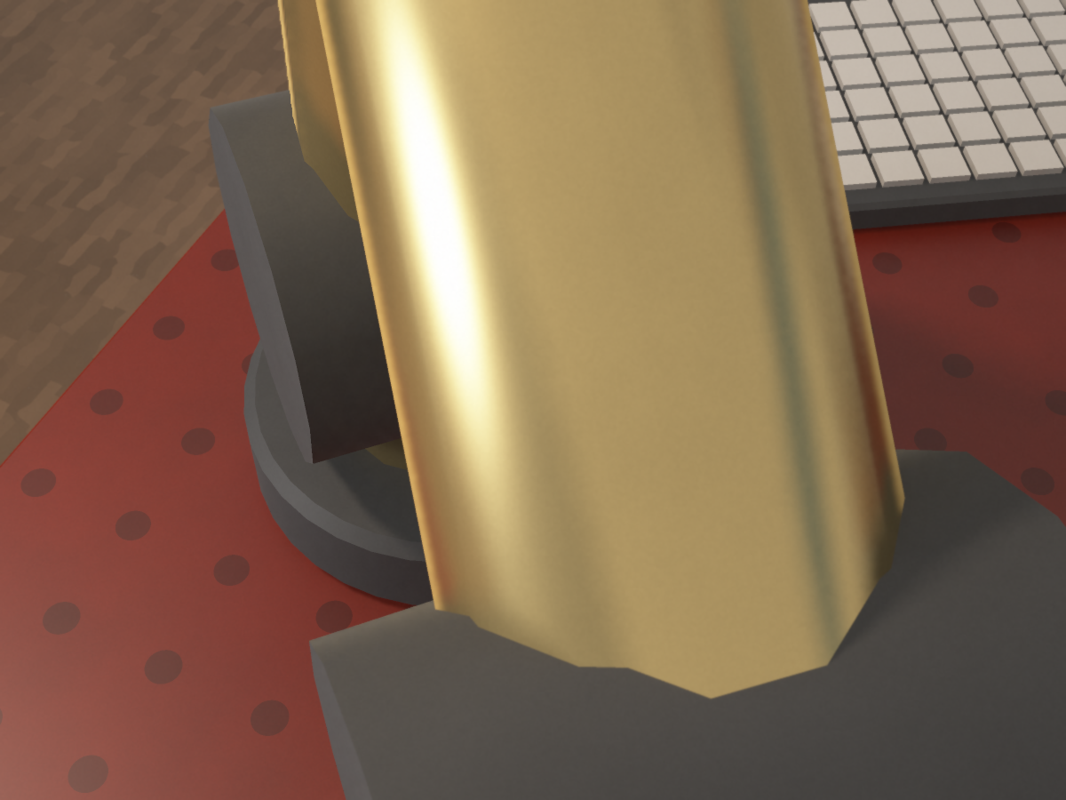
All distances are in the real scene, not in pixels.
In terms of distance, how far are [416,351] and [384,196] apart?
0.078 feet

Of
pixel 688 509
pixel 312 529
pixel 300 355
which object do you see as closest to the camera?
pixel 688 509

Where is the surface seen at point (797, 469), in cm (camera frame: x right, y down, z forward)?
(3.7, 1.0, 19.1)

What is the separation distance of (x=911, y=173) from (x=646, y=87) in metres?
0.372

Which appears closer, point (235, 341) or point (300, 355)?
point (300, 355)

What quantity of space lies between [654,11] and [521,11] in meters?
0.018

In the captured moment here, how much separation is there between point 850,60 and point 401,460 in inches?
11.15

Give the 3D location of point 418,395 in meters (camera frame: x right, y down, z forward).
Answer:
(-0.017, -0.001, 0.207)

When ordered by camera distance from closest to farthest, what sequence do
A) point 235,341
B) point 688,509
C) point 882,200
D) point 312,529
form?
point 688,509 < point 312,529 < point 235,341 < point 882,200

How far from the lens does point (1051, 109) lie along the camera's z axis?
1.834ft

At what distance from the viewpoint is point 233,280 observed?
1.679ft

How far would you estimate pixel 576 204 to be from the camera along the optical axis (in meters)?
0.188

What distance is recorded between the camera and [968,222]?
1.779 feet

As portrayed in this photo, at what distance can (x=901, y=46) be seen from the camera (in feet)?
1.905

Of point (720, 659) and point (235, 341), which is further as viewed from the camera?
point (235, 341)

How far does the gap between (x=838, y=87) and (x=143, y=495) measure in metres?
0.322

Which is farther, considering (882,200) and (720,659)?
(882,200)

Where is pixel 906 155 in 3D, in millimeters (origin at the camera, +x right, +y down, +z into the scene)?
(147, -96, 540)

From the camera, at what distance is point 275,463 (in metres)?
0.421

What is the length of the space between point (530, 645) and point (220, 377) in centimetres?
31.1

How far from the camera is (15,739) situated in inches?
15.79

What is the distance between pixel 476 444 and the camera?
0.198 m

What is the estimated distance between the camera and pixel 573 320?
0.189 m
